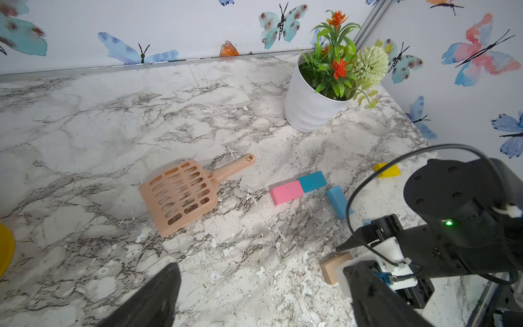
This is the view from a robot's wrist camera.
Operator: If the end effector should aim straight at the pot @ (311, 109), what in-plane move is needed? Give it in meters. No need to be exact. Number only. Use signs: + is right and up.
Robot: +0.09, +0.02
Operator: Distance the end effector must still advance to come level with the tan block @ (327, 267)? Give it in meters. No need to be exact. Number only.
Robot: 0.14
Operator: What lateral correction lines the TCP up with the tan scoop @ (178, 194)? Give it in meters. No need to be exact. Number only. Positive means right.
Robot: -0.13
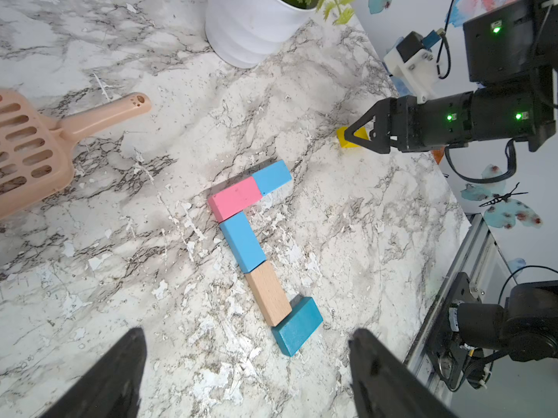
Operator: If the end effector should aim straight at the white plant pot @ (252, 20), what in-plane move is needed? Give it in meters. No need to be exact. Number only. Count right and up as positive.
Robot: +0.01, +0.12
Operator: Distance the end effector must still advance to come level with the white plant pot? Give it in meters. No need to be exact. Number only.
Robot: 0.28
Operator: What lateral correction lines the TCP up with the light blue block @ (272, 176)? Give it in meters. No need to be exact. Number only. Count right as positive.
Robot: +0.03
